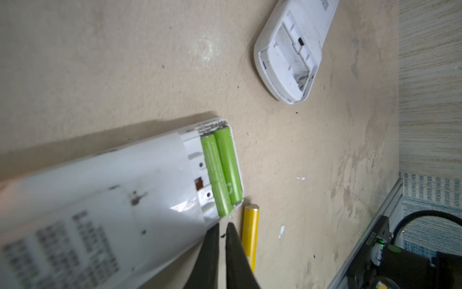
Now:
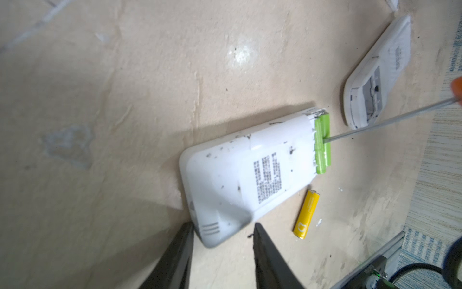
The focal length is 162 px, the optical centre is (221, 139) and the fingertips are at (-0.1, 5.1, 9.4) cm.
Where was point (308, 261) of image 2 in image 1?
[282, 282]
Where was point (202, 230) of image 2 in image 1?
out of view
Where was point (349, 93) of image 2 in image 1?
[260, 59]
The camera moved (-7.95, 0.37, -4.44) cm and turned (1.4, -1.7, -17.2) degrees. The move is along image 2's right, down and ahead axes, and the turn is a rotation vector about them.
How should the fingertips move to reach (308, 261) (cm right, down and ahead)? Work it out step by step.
Match in image 1: (282, 282)
Lens distortion: small
With the camera's turn undone = (282, 282) rotated by (-1.4, 1.7, 17.2) degrees = (242, 303)
Disparity in x = 242 - 308 = -66 px
Pixels from centre = 242 - 221 = 21 px
Depth = (focal length * move right - pixels from centre * move ahead) / disparity = (162 * (-7.95) - 21 * (-4.44)) / (-66) = (-1287.9 - (-93.24)) / (-66) = -1194.66 / (-66) = 18.1 cm
Right of the camera ≈ 9.7 cm
Down from the camera ≈ 12.8 cm
Offset = (right, down, depth) - fingertips = (9.7, 12.8, 18.1) - (-0.1, 5.1, 9.4) = (9.8, 7.7, 8.7) cm
Between the fingers? no
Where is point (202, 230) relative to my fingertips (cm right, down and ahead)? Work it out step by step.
Match in image 1: out of view, so can't triangulate
Depth ≈ 8.8 cm
Right of the camera ≈ -1.0 cm
Down from the camera ≈ 4.6 cm
Offset = (right, down, depth) - fingertips = (-1.0, 4.6, 8.8) - (-0.1, 5.1, 9.4) = (-0.9, -0.5, -0.6) cm
Between the fingers? yes
